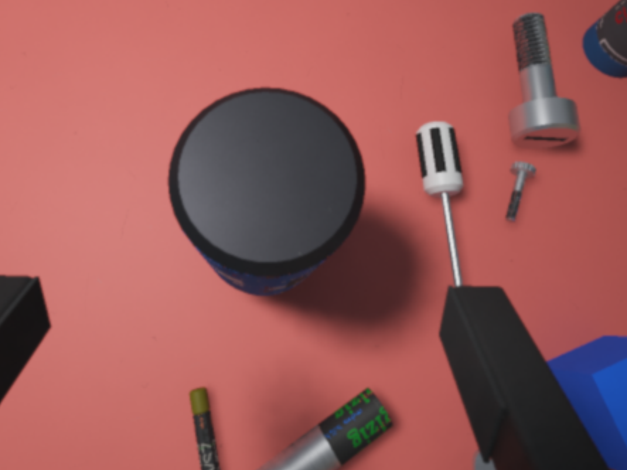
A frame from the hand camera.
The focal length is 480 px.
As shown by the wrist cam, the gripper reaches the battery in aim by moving down.
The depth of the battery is 223 millimeters.
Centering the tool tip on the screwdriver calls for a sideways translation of 91 millimeters right.
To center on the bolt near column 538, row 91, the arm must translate right.
